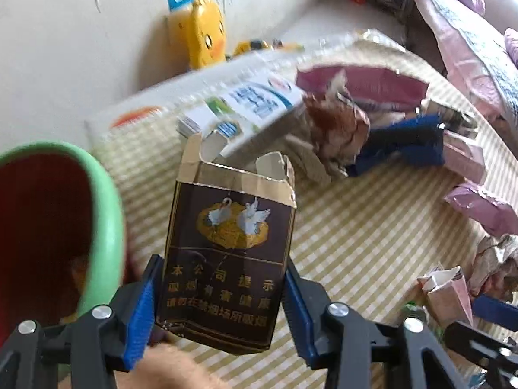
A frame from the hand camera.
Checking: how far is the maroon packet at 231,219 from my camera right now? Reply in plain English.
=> Close to 10.1 cm.
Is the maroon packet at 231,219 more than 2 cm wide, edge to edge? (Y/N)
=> Y
